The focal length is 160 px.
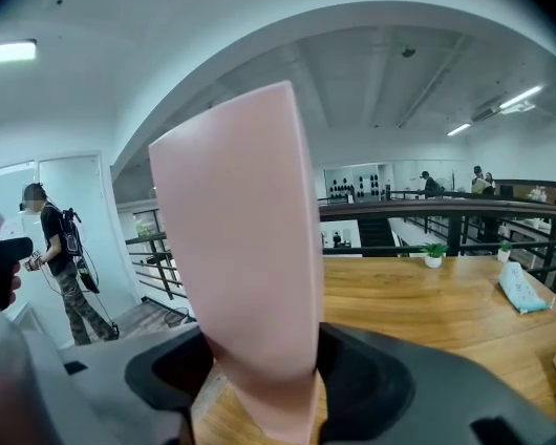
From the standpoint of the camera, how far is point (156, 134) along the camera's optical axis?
2.953m

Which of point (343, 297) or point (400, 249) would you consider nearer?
point (343, 297)

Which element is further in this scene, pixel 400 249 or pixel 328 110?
pixel 328 110

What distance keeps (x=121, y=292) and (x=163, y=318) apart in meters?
0.929

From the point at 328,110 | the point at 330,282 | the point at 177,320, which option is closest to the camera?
the point at 330,282

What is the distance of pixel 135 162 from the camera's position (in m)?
3.521

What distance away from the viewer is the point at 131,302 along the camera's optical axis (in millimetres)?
1633

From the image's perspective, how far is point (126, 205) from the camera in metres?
3.565

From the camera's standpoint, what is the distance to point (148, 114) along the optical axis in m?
1.110

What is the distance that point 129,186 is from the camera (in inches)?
146.21

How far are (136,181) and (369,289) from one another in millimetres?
6010

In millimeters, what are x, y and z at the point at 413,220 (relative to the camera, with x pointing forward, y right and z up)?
(3626, 3663, 148)

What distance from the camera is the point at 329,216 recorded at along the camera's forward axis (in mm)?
774

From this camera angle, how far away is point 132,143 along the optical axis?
4.553ft

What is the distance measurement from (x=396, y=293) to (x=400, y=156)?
6.938 m

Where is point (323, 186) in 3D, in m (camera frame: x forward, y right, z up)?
(7.006, 2.032, 1.631)

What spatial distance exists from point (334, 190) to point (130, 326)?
27.195 feet

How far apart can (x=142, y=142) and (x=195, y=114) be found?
200.6 cm

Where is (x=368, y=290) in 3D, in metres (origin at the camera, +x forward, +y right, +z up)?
(0.416, 0.276, -0.195)

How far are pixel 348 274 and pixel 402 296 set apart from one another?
20.1 centimetres

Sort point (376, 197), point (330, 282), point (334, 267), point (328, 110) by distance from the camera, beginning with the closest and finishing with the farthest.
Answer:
point (330, 282) → point (334, 267) → point (328, 110) → point (376, 197)

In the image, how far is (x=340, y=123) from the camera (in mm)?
5054
